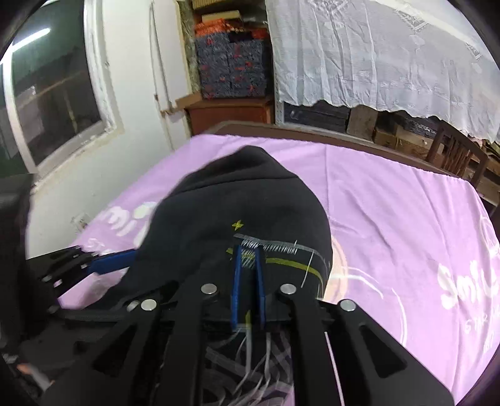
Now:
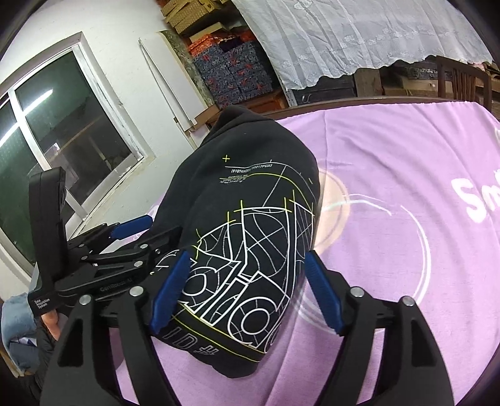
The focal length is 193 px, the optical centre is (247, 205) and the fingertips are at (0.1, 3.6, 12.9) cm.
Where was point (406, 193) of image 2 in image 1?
[398, 276]
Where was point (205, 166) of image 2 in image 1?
[208, 229]
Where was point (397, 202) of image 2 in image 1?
[389, 285]
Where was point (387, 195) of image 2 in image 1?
[382, 276]
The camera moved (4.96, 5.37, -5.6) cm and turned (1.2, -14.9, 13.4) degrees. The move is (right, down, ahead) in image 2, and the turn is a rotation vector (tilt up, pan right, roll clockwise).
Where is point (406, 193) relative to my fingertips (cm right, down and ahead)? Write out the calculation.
In image 1: (398, 276)
Lens distortion: too large to triangulate
Depth ≈ 16.7 cm
Right of the camera ≈ 18.5 cm
Down from the camera ≈ -1.4 cm
From the fingertips = (right, down, depth) - fingertips = (18.5, -1.4, 16.7) - (0.1, 3.6, 12.9) = (18.4, -5.0, 3.8) cm
Would the fingertips close on that exact spot? no
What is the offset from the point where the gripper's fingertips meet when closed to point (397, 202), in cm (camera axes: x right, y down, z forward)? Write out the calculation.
In image 1: (389, 285)
Lens distortion: too large to triangulate
Depth ≈ 17.2 cm
Right of the camera ≈ 17.3 cm
Down from the camera ≈ -0.3 cm
From the fingertips = (right, down, depth) - fingertips = (17.3, -0.3, 17.2) - (0.1, 3.6, 12.9) = (17.2, -3.9, 4.3) cm
Would the fingertips close on that exact spot? no
